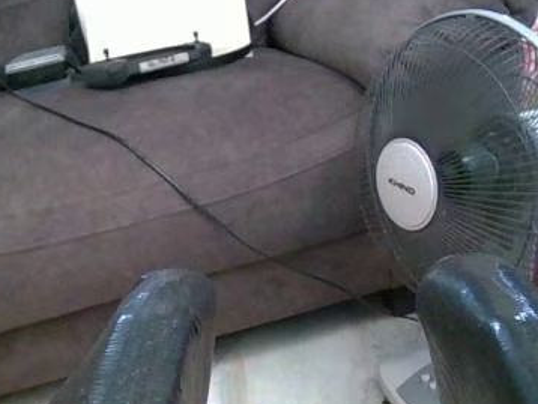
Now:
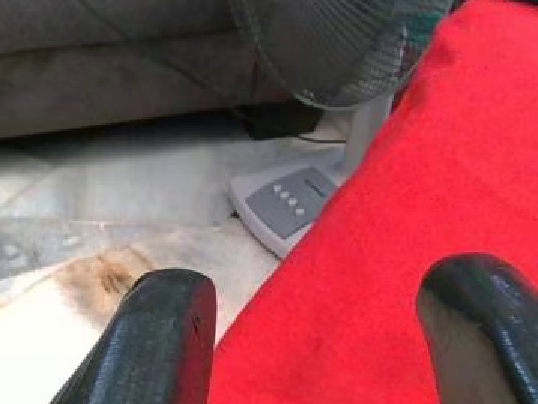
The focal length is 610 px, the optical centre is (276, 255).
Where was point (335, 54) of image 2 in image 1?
hidden
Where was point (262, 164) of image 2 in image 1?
[406, 344]
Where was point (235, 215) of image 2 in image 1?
[386, 403]
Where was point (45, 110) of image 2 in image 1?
hidden
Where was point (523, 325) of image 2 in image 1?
on the gripper
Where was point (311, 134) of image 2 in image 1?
hidden
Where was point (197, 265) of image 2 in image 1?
out of view
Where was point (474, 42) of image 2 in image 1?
out of view
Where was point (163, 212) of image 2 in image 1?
out of view
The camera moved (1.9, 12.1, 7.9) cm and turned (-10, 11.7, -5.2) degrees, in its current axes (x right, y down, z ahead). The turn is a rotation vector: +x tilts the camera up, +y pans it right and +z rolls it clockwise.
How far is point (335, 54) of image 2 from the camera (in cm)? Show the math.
In image 1: hidden, so can't triangulate
Depth ≈ 61.2 cm
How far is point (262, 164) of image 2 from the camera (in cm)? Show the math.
In image 1: (406, 344)
Lens distortion: small
Without the rotation = (406, 344) rotated by (10, -11.7, 5.2) degrees = (275, 241)
Parallax in y = 241 - 164 = 77 px
Pixels from centre = 241 - 255 = -14 px
Depth = (focal length * move down - pixels from centre * move ahead) / parallax = (610 * 12.1 - (-14) * 7.9) / 77 = (7381 - (-110.6)) / 77 = 7491.6 / 77 = 97.3 cm
